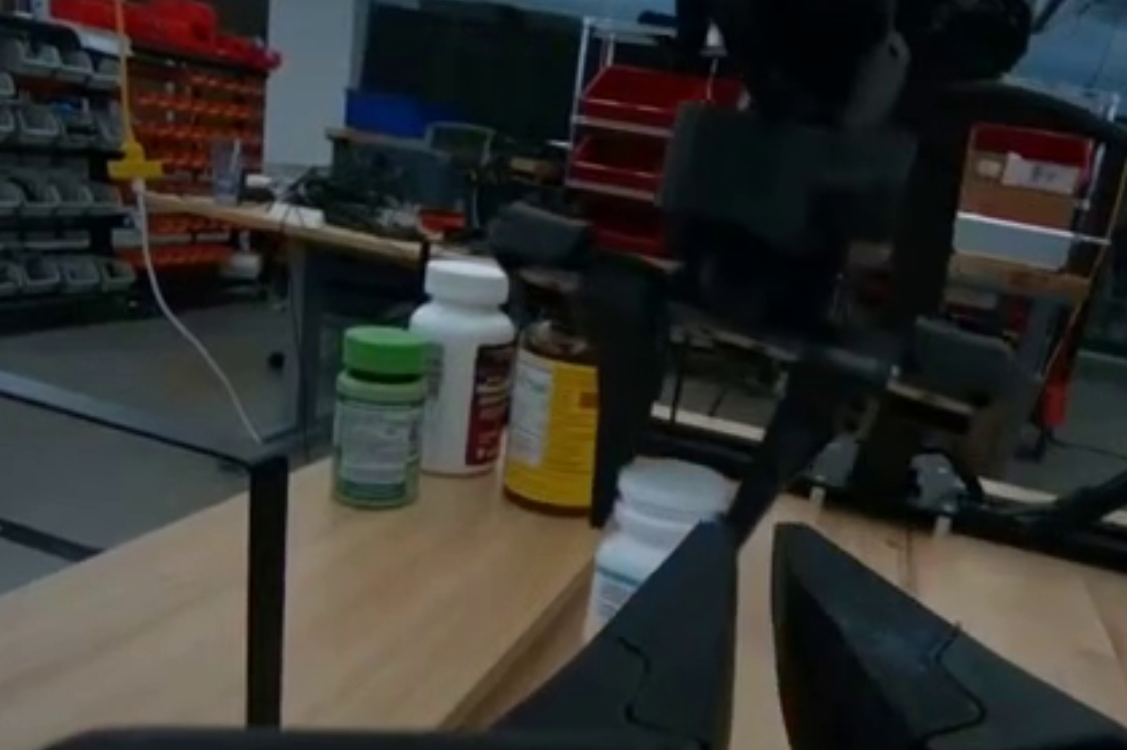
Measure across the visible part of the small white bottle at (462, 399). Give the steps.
True span ≈ 13.3 cm
Endpoints: (462, 262), (462, 474)
Span in pixels = 474 - 262 = 212 px
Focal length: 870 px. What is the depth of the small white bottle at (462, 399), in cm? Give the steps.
Distance from the camera = focal length · true span / span in pixels = 870 · 13.3 / 212 = 54.6 cm
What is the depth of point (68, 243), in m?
3.825
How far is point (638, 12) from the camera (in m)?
4.504
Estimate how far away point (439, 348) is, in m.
0.528
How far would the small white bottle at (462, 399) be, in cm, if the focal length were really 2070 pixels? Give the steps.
Distance from the camera = focal length · true span / span in pixels = 2070 · 13.3 / 212 = 129.9 cm
